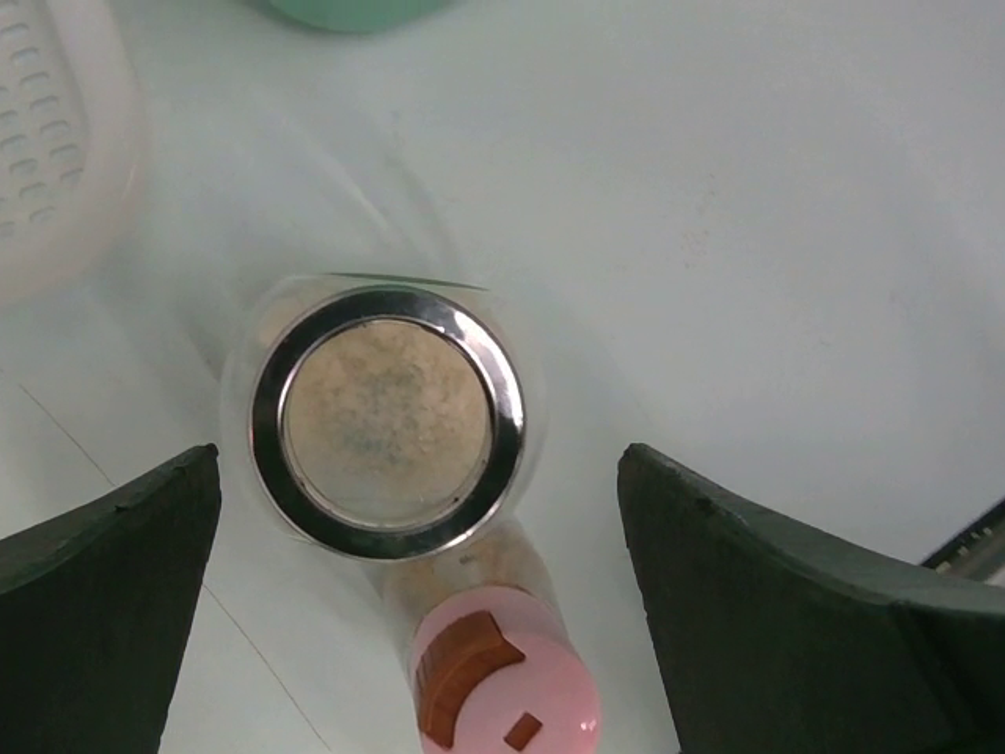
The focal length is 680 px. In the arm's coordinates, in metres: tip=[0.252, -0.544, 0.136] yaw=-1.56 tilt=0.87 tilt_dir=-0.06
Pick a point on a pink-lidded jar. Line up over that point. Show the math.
Pink-lidded jar: pixel (504, 684)
Spot straight below the gripper: (410, 450)
Gap right in the image ≈ 0.022 m
Gap up in the image ≈ -0.056 m
Image right, in the arm's axes = (cos(yaw), sin(yaw)) = (cos(-1.56), sin(-1.56)) = (0.011, -1.000)
Image up, in the arm's axes = (-sin(yaw), cos(yaw)) = (1.000, 0.011)
Move = gap right × image right + gap up × image up = 0.022 × (0.011, -1.000) + (-0.056) × (1.000, 0.011) = (-0.056, -0.023) m
Goal = tip + move = (0.252, -0.544) + (-0.056, -0.023) = (0.196, -0.567) m
Distance to move = √((-0.056)² + (-0.023)²) = 0.061 m
Already lined up (within 0.02 m)? 0.061 ≥ 0.02, so no
